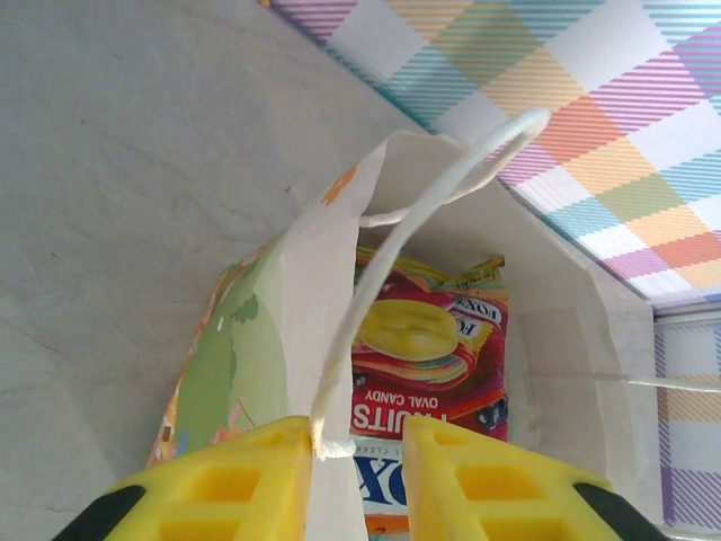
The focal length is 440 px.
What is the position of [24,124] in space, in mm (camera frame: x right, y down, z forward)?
(-242, -108, 321)

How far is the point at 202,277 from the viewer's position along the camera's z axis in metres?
0.37

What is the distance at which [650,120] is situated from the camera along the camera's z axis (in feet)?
1.71

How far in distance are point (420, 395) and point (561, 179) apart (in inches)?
21.40

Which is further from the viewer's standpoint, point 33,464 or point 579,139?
point 579,139

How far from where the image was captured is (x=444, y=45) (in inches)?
19.63

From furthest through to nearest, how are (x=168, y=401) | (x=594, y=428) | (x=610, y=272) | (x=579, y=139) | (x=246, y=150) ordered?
1. (x=610, y=272)
2. (x=579, y=139)
3. (x=246, y=150)
4. (x=168, y=401)
5. (x=594, y=428)

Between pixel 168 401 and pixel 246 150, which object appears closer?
pixel 168 401

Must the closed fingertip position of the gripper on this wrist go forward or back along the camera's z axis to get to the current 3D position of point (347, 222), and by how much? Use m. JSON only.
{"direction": "forward", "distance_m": 0.056}

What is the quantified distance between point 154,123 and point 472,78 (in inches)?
14.28

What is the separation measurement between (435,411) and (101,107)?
34.7 centimetres

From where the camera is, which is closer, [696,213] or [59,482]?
[59,482]

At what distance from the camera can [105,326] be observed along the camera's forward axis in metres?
0.32

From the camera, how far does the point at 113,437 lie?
0.31m

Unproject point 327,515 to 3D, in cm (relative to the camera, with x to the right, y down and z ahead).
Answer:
(-0.8, 6.9, 12.4)

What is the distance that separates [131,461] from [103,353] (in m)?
0.08

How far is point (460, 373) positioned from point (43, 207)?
31.0 centimetres

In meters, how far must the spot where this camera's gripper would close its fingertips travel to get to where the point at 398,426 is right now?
0.12

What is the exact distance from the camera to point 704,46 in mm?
436

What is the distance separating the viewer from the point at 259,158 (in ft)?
1.42

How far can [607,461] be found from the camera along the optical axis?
0.747 ft

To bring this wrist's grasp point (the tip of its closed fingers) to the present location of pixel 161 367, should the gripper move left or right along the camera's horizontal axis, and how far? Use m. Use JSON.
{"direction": "left", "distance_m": 0.149}

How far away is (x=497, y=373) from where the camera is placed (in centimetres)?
22.4

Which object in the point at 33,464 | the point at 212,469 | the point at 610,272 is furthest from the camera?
the point at 610,272

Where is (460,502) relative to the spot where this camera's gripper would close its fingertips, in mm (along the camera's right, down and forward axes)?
(13, -4, -34)

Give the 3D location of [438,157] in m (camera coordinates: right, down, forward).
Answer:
(0.037, -0.050, 0.192)

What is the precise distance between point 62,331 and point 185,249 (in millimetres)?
108
